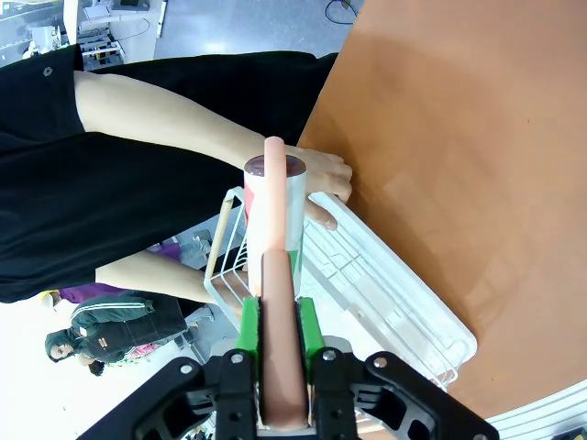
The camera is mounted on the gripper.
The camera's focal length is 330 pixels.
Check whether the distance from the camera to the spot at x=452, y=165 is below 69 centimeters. yes
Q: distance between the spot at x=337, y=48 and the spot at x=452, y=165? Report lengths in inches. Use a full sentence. Taking depth into account, the spot at x=337, y=48 and the spot at x=452, y=165 are 42.3 inches apart.
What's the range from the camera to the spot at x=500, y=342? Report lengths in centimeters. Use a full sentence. The range from the camera to the spot at x=500, y=342 is 39.7 centimeters.
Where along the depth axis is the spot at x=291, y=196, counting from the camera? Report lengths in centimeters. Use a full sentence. The depth of the spot at x=291, y=196 is 21.3 centimeters.
